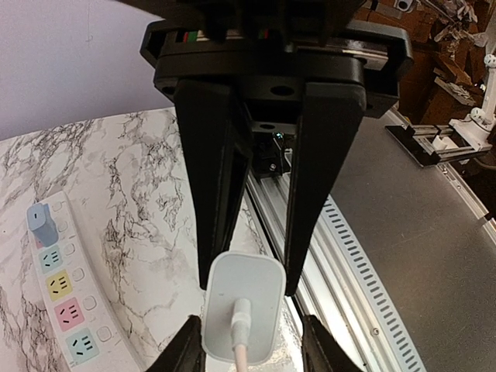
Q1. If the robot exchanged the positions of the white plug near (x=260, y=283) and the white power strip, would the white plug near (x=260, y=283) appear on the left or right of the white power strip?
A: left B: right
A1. A

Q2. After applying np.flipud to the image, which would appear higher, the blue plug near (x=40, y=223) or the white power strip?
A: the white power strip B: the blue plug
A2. A

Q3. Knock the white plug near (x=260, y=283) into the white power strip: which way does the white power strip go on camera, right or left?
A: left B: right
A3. A

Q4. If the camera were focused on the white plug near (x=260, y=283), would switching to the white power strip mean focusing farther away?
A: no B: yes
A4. B

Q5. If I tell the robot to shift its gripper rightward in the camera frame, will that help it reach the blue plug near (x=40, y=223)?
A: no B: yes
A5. A

